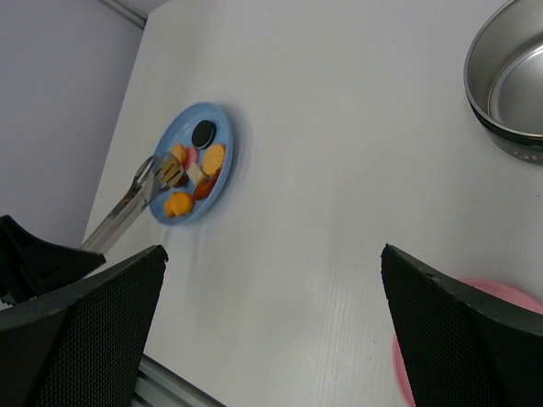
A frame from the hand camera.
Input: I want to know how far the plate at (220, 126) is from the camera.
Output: 541 millimeters
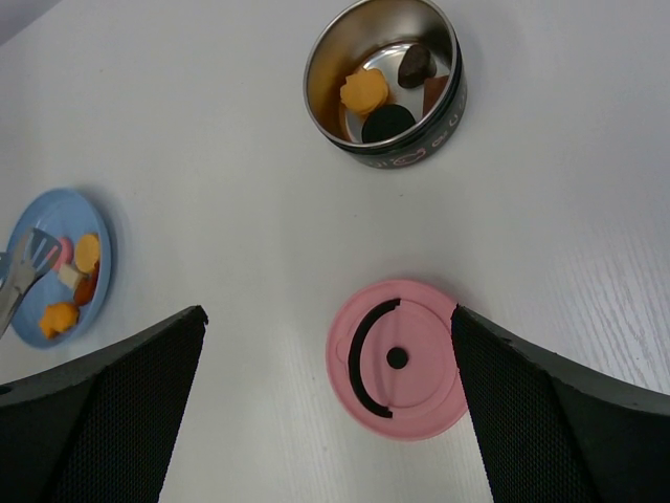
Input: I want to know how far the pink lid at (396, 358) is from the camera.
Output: 316 millimeters
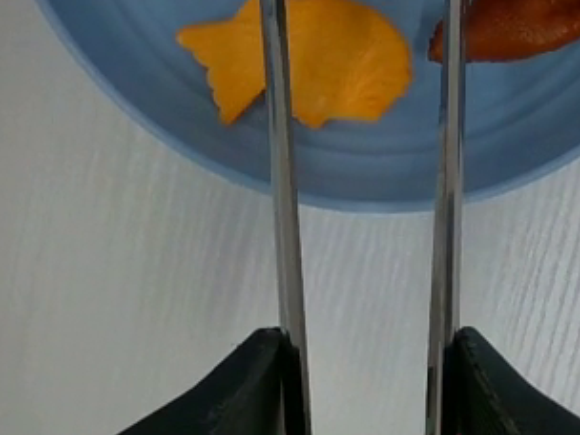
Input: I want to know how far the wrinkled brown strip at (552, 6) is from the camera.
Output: 201 millimeters
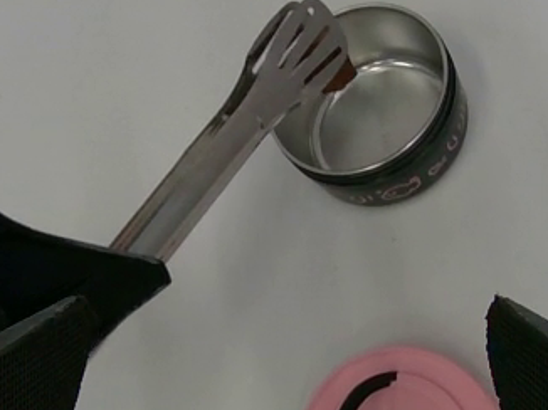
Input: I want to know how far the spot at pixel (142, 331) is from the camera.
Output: 493 millimeters
